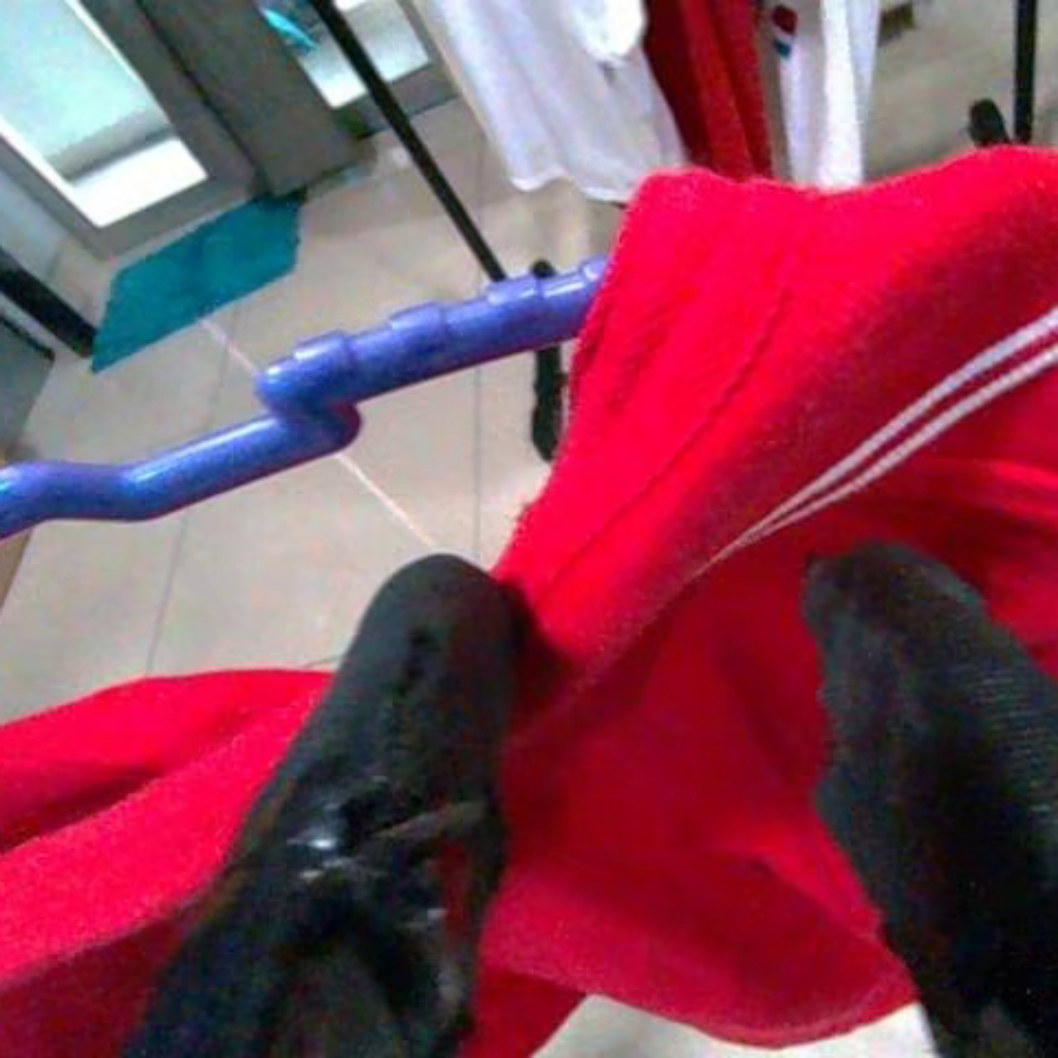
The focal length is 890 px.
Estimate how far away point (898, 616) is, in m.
0.077
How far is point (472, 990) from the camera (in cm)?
6.2
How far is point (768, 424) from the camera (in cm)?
8.0
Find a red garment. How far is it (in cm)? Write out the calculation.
Location: (699, 42)
Edge pixels: (665, 92), (759, 82)
Apparent span = √((759 - 665)² + (92 - 82)²) = 95 px
Actual span ≈ 9.2 cm
Depth = focal length · actual span / apparent span = 890 · 9.2 / 95 = 86.2 cm
